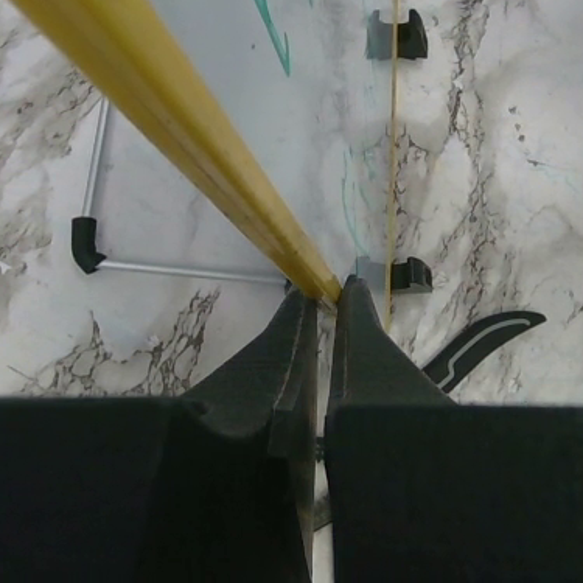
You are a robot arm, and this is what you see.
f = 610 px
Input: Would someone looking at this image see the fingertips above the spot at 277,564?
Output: Yes.
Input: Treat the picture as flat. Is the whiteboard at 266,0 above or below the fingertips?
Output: The whiteboard at 266,0 appears above the fingertips in the picture.
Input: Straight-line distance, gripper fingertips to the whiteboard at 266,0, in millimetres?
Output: The whiteboard at 266,0 sits 73 millimeters from the gripper's fingertips.
